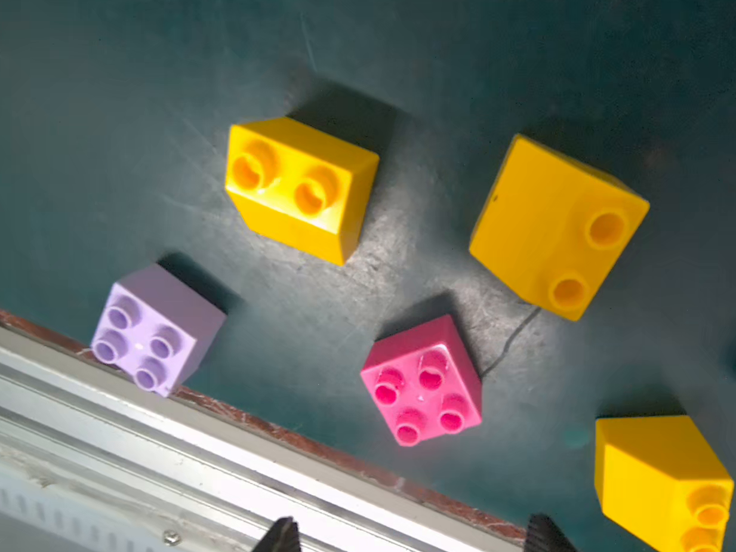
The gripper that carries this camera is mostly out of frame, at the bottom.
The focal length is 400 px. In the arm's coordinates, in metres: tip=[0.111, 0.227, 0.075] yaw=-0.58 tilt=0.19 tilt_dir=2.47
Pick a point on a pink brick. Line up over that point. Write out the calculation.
Pink brick: pixel (419, 375)
Where the gripper would land: (430, 410)
Error right in the picture ≈ -0.004 m
Error up in the picture ≈ 0.013 m
Picture right, in the arm's axes = (cos(yaw), sin(yaw)) = (cos(-0.58), sin(-0.58)) = (0.836, -0.548)
Picture up, in the arm's axes = (-sin(yaw), cos(yaw)) = (0.548, 0.836)
Move = error right · picture right + error up · picture up = -0.004 · (0.836, -0.548) + 0.013 · (0.548, 0.836) = (0.004, 0.013) m
Target = tip + move = (0.111, 0.227) + (0.004, 0.013) = (0.115, 0.240) m
Length of the move = √(0.004² + 0.013²) = 0.014 m
Lined up already (within 0.02 m)? 0.014 < 0.02, so yes
